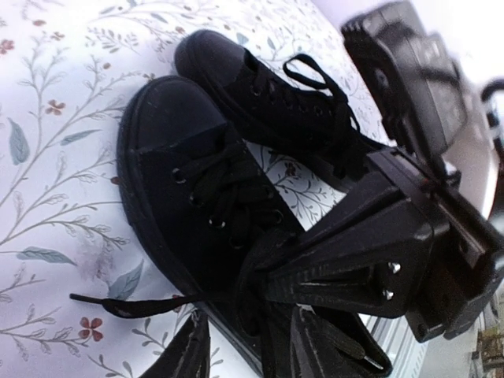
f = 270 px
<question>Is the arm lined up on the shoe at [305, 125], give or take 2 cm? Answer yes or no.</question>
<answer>no</answer>
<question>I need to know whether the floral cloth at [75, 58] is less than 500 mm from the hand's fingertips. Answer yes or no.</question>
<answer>yes</answer>
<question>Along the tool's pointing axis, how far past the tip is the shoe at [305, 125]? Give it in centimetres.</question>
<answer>16 cm</answer>
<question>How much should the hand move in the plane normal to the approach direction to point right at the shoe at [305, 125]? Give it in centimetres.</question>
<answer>5 cm right and 4 cm up</answer>
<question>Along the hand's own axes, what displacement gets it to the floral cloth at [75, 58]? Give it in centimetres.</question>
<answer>14 cm left, 11 cm up and 13 cm forward</answer>
